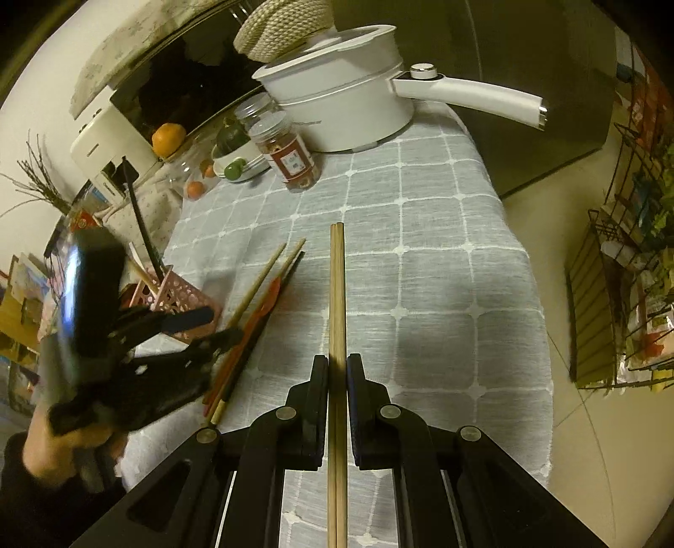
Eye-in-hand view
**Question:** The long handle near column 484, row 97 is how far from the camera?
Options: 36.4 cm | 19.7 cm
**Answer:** 19.7 cm

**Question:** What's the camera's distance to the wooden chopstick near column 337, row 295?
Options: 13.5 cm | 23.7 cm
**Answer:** 13.5 cm

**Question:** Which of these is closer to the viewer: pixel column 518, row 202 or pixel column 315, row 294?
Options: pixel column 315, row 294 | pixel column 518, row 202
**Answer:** pixel column 315, row 294

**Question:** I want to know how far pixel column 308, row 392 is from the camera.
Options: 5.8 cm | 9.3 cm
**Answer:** 9.3 cm

